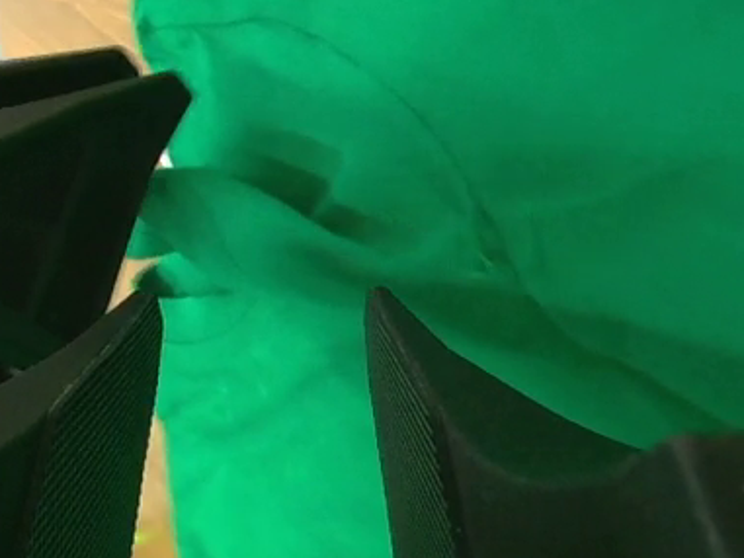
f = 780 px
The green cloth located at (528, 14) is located 75 millimetres from the end effector's fingertips.
